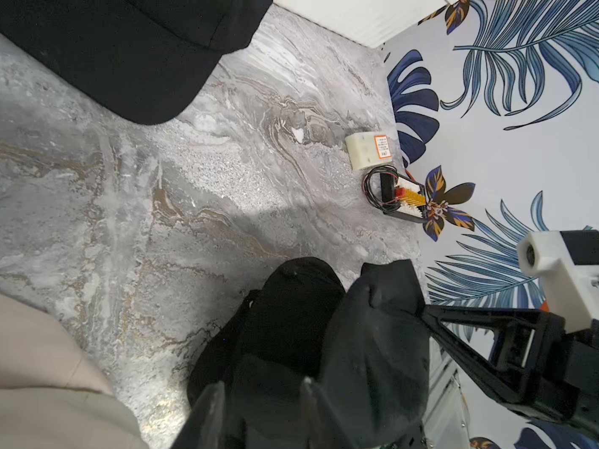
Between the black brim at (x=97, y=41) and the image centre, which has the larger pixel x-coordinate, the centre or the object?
the centre
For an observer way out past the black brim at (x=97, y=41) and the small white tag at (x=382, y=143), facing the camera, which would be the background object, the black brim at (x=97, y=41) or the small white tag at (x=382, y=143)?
the black brim
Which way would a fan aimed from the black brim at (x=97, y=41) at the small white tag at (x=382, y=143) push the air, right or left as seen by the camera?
right
